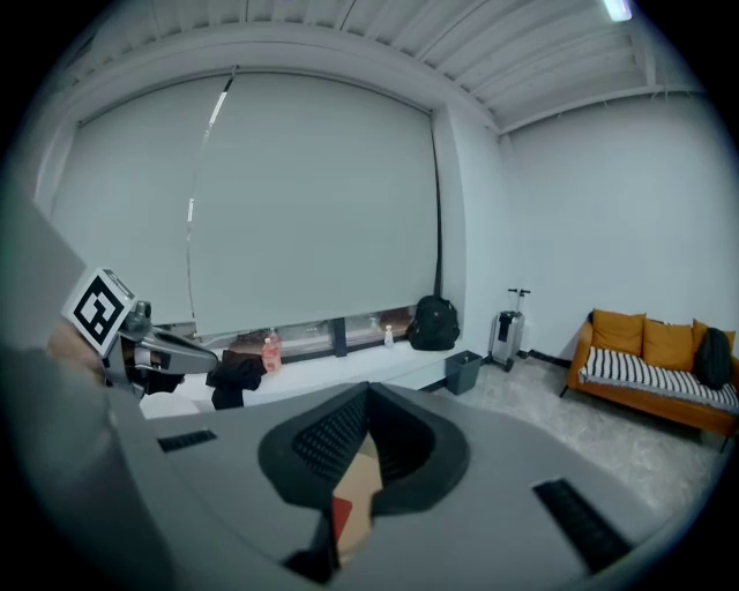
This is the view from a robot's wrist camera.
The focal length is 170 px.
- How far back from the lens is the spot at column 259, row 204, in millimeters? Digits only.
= 776
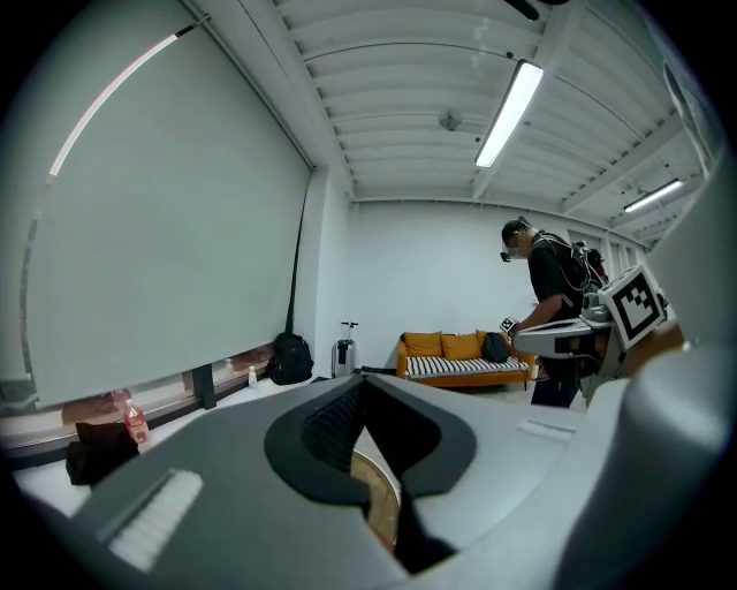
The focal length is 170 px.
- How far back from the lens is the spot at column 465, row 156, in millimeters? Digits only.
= 1656
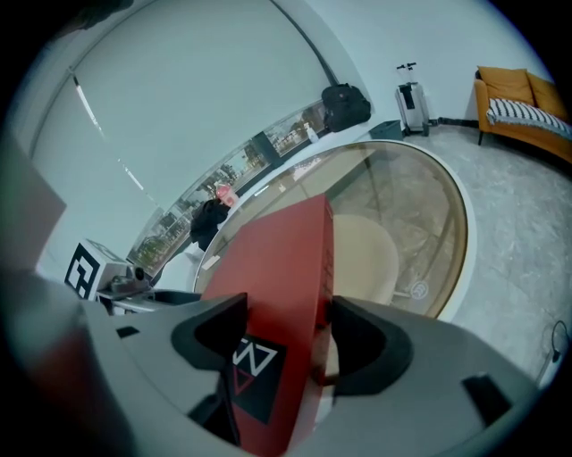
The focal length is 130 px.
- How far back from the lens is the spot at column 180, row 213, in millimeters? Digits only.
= 954
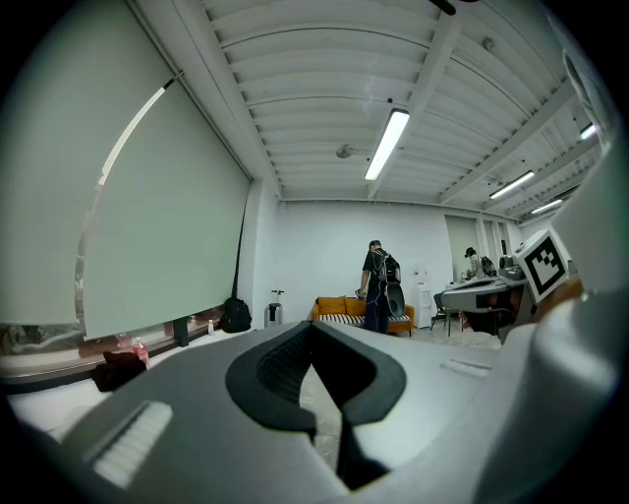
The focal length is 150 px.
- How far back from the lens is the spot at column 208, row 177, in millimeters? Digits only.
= 1252
